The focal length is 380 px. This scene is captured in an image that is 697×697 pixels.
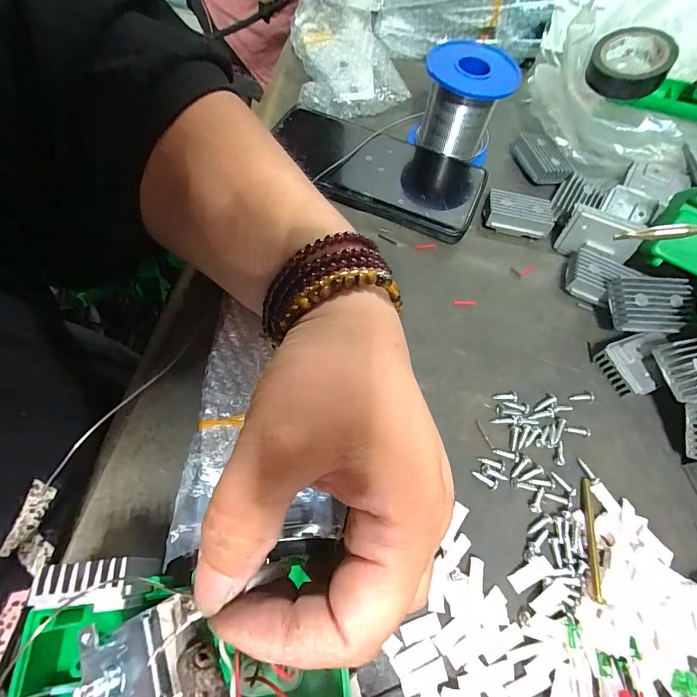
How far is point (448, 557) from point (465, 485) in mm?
36

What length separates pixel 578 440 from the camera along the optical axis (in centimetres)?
21.5

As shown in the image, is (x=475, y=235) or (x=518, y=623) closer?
(x=518, y=623)

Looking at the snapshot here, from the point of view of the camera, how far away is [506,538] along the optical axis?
0.191m

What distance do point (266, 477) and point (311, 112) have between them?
0.302 m

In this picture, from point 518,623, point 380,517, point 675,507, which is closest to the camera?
point 380,517

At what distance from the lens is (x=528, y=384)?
229 millimetres

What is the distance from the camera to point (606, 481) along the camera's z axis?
0.676ft

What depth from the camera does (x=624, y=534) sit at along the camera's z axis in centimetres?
19.3

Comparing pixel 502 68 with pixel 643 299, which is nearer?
pixel 643 299

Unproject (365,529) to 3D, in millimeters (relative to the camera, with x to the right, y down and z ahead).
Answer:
(5, 51, 109)

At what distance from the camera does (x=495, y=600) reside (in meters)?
0.178

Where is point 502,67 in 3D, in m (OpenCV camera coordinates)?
(0.108, -0.197, 0.267)

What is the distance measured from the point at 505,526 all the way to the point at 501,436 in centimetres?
4.6

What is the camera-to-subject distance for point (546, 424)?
0.217 m

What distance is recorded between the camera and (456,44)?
0.900 feet

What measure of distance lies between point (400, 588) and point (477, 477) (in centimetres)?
11.2

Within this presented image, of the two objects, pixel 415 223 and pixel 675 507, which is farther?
pixel 415 223

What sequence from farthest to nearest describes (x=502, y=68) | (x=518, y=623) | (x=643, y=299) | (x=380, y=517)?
(x=502, y=68)
(x=643, y=299)
(x=518, y=623)
(x=380, y=517)

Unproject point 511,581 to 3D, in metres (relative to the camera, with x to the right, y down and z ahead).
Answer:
(0.078, 0.111, 0.183)

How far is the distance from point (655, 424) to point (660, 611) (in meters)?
0.099

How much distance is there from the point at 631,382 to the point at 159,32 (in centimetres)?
31.8

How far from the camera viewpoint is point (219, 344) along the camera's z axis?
0.667 feet
